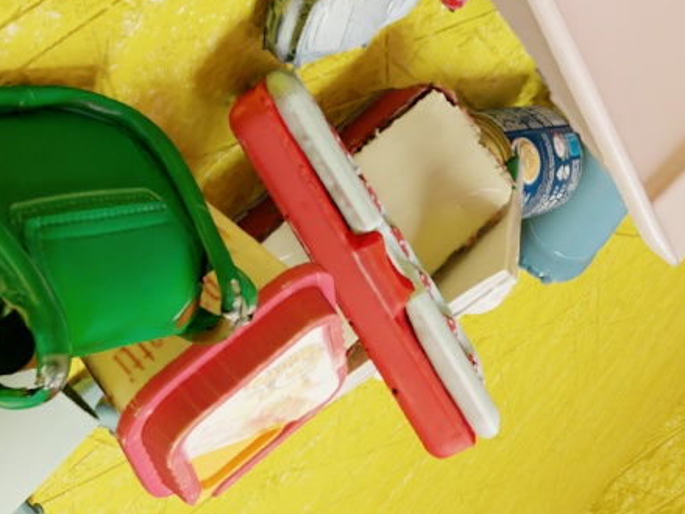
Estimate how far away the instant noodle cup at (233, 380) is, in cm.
65.5
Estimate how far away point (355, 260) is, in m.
0.67
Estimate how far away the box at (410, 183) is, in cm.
76.7
